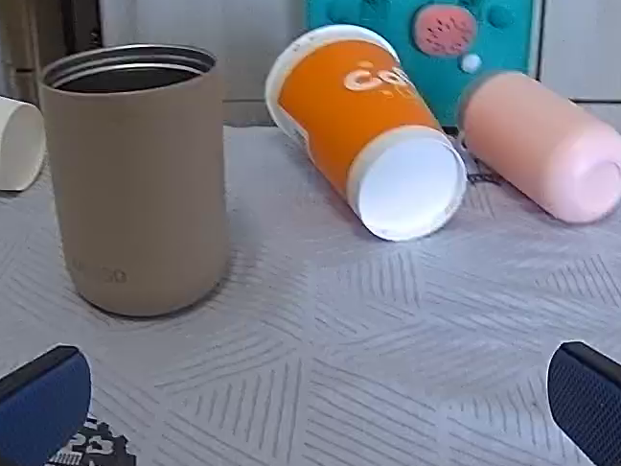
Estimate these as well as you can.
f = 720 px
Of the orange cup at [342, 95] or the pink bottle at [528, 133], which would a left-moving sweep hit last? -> the orange cup
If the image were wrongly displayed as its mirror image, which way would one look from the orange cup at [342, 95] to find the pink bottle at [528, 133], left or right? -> left
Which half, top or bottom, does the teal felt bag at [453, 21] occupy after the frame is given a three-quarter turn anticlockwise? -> bottom
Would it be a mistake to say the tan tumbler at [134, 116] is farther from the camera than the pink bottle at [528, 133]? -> yes
